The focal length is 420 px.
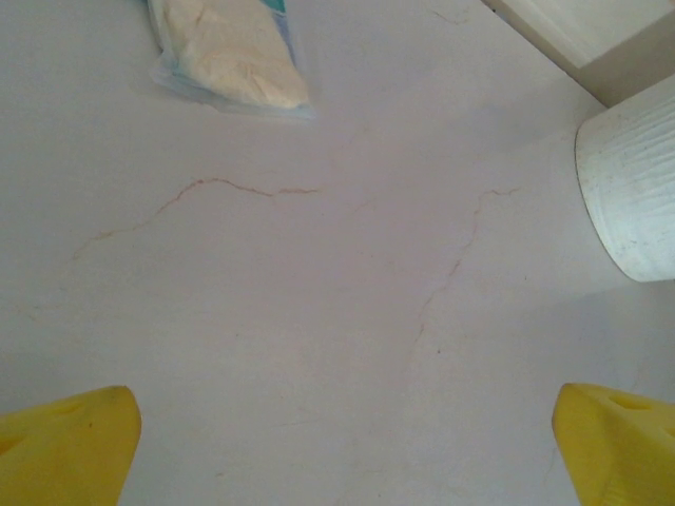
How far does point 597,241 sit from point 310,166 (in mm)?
381

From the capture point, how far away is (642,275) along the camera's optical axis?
0.480 metres

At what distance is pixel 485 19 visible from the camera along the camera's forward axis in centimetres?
43.0

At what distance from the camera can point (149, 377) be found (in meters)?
0.162

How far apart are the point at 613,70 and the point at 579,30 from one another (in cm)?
11.2

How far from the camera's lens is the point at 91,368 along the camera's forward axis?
151mm

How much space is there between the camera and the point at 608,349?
410 mm

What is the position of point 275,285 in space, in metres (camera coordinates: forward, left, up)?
(0.206, 0.031, -0.016)

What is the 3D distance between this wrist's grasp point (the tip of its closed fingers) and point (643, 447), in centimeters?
5.5

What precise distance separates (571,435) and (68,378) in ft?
0.516

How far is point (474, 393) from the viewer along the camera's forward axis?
27.4cm

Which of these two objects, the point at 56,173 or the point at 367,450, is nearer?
the point at 56,173

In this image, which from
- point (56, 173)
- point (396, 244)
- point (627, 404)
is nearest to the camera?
point (627, 404)

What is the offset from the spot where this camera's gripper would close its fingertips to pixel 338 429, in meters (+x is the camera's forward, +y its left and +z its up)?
(0.113, 0.002, -0.054)

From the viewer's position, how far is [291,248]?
0.217 metres

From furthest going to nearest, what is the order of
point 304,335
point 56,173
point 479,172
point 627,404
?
point 479,172
point 304,335
point 56,173
point 627,404

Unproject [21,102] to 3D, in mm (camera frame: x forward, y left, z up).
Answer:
(159, 122, 58)

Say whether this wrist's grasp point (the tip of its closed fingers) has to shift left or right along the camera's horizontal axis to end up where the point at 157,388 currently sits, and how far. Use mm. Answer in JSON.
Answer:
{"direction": "left", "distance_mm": 73}

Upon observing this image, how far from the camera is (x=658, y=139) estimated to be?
1.347 ft

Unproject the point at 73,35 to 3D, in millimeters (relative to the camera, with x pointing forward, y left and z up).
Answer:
(176, 114, 93)

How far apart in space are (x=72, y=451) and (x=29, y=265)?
0.103m

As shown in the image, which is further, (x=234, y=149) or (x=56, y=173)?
(x=234, y=149)

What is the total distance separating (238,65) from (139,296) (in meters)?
0.123

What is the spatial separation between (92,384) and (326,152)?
16.8 cm

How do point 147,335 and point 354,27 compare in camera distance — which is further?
point 354,27

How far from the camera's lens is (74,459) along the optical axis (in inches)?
2.90

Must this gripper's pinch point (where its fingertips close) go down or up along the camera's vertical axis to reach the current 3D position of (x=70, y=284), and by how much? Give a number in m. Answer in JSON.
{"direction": "up", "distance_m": 0.023}
